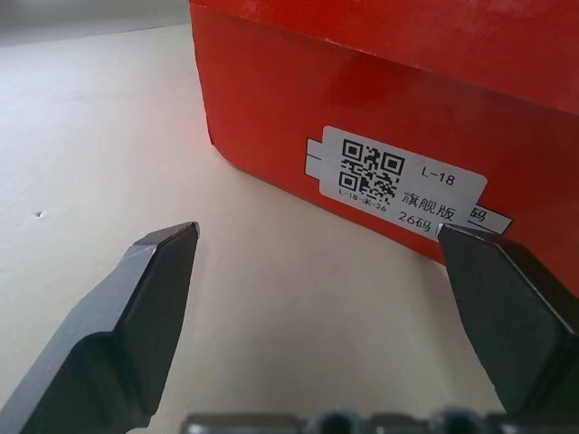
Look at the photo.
Question: real length of the white QR label? Reply in plain English.
Answer: About 49 mm.

Question: What distance is the white QR label from the camera at? Reply in plain English.
Answer: It's about 108 mm away.

